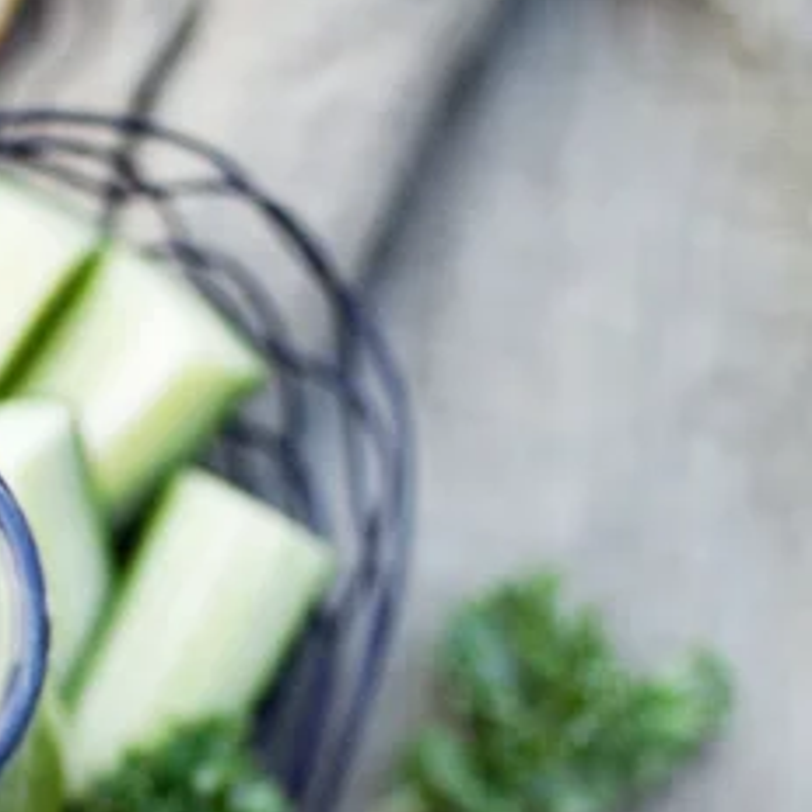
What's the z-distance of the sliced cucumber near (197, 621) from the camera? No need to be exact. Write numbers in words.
Fifty-five centimetres
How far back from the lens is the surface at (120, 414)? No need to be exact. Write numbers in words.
Fifty-five centimetres
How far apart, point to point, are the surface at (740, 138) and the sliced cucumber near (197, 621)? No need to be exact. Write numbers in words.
Fifteen centimetres
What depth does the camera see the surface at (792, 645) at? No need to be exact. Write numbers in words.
Sixty-one centimetres
